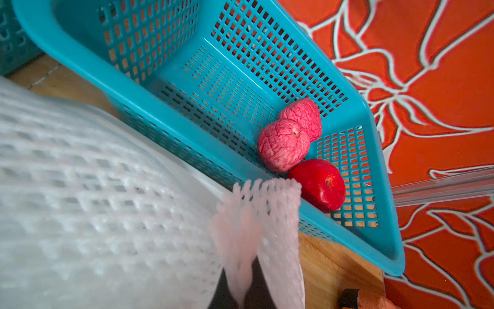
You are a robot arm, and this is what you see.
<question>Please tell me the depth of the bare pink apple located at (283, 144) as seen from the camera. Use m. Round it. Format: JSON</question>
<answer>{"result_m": 0.22}</answer>
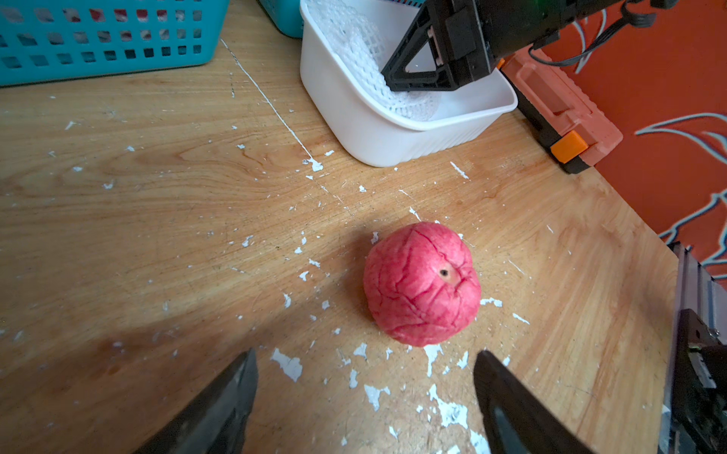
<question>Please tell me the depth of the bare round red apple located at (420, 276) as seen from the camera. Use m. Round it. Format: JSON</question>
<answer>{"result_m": 0.13}</answer>
